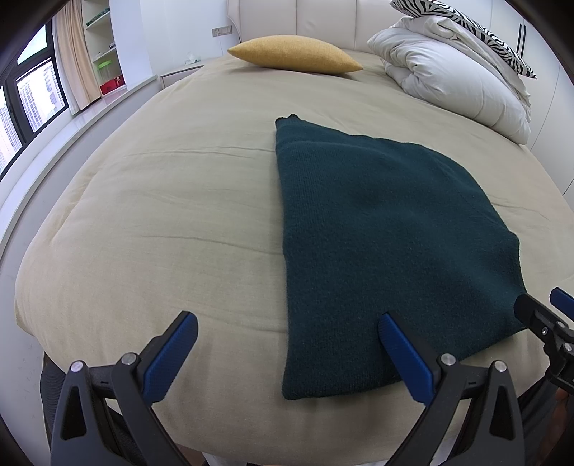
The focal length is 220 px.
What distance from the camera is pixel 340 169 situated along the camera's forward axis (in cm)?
16.6

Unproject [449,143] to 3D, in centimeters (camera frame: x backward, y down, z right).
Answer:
(-29.9, -19.4, 30.7)

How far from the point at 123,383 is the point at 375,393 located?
0.442ft

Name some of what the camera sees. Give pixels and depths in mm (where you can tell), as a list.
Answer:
- zebra pillow (466, 21)
- beige bed (179, 200): 196 mm
- white duvet (456, 75)
- dark green knit sweater (380, 229): 135 mm
- yellow cushion (297, 53)

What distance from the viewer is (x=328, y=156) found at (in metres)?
0.174

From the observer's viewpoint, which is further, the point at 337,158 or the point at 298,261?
the point at 337,158

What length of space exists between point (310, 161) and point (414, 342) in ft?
0.497

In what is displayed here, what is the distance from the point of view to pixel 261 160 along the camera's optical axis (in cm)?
23.0

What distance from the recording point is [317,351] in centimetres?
10.2

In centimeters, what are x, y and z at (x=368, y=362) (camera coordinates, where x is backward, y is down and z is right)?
(-9.6, 6.1, 4.2)

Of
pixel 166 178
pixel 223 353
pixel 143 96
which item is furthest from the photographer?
pixel 143 96

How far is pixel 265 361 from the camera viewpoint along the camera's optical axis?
0.402 ft

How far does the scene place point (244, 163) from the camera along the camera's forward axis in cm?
22.8

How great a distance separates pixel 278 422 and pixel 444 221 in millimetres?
187

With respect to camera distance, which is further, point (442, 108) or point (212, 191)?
point (442, 108)

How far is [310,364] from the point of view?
10.0cm

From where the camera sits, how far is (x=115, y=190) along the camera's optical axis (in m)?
0.212

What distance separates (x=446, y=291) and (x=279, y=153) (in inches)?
7.13
